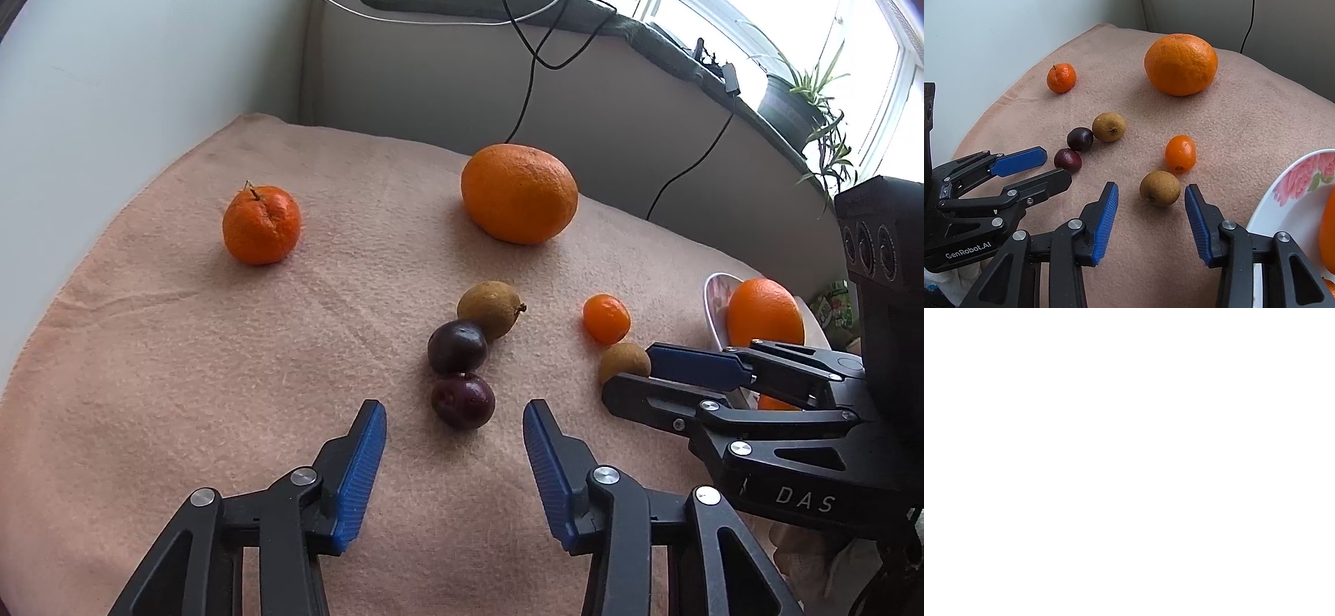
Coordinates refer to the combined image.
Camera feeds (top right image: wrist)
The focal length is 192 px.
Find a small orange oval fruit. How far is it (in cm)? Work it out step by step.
Pixel: (1179, 153)
Edges: (1180, 134), (1180, 174)
Apparent size = 174 - 134 = 40 px
Real size ≈ 2.9 cm
Depth = focal length · real size / apparent size = 192 · 2.9 / 40 = 13.9 cm
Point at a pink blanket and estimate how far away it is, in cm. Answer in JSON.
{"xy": [1256, 105], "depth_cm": 16.5}
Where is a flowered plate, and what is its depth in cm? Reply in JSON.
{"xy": [1300, 173], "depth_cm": 9.6}
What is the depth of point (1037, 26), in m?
0.239
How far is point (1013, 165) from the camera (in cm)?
14.2
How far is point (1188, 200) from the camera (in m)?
0.106
